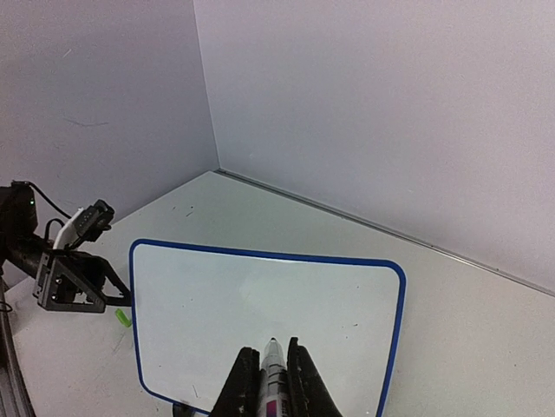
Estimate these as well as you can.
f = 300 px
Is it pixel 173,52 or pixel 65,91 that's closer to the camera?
Pixel 65,91 is the nearer one.
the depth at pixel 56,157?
I'd estimate 57.7 centimetres.
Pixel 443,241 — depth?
Looks like 54.3 centimetres.
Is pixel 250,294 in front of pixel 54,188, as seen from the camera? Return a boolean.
true
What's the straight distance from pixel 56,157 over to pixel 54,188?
roughly 7.7 centimetres
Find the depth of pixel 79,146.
61.4 centimetres from the camera.
